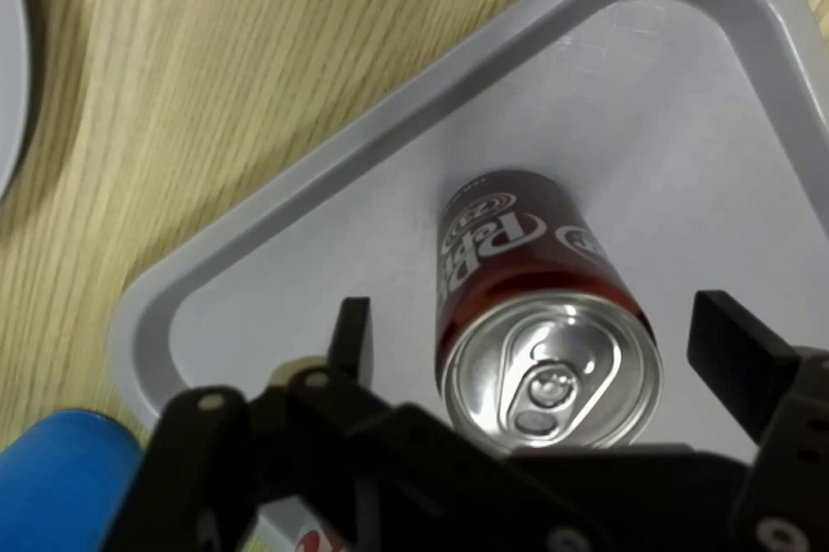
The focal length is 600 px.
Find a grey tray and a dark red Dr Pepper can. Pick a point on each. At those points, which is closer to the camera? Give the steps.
Grey tray: pixel (645, 84), depth ~ 22.1 cm
Dark red Dr Pepper can: pixel (547, 350), depth ~ 14.4 cm
Compare the depths: 14.4 < 22.1
Closer to the camera: dark red Dr Pepper can
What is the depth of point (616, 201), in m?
0.24
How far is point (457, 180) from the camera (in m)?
0.24
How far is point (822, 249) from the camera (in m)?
0.24
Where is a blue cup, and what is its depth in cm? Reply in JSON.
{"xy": [38, 501], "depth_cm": 23.4}
